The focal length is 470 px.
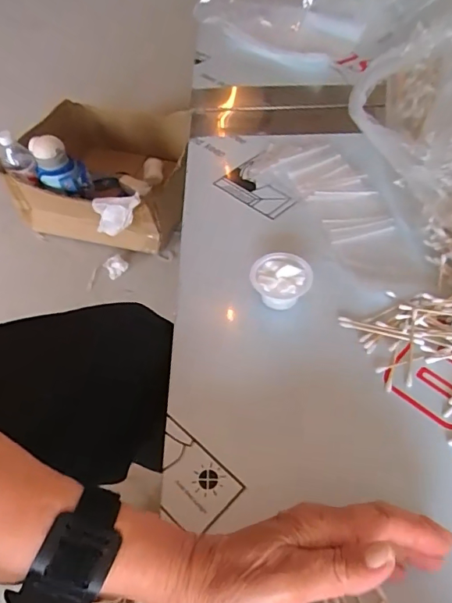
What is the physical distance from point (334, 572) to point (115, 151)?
1.323m

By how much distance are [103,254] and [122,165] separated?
0.380 meters

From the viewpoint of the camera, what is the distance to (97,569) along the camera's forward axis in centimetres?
22.7

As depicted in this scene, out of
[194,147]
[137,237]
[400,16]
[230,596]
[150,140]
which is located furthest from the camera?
[150,140]

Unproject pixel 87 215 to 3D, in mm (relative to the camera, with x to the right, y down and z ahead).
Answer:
(-318, -199, 1103)

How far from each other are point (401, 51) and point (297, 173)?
0.164 metres

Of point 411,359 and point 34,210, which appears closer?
point 411,359

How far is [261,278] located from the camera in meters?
0.409

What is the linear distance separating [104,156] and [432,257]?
45.97 inches

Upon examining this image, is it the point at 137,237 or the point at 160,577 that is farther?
the point at 137,237

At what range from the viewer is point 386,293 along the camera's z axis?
0.417 metres

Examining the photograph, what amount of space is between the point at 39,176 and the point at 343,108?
27.93 inches

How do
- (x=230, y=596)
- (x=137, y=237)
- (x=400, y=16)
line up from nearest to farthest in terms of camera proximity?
(x=230, y=596) → (x=400, y=16) → (x=137, y=237)

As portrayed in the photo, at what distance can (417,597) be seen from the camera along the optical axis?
0.905 ft

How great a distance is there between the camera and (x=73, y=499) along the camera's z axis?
0.797ft

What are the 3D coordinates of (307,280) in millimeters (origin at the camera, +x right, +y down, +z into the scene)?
(72, -19, 408)

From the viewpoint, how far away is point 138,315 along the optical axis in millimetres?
424

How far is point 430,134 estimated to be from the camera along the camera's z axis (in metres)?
0.472

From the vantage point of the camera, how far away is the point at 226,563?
23.3 cm

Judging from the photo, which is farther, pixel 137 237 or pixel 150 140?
pixel 150 140

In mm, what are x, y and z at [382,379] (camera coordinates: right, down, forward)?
(127, 63, 371)

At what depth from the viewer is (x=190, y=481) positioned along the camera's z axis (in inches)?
13.00

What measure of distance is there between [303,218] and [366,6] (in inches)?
18.07
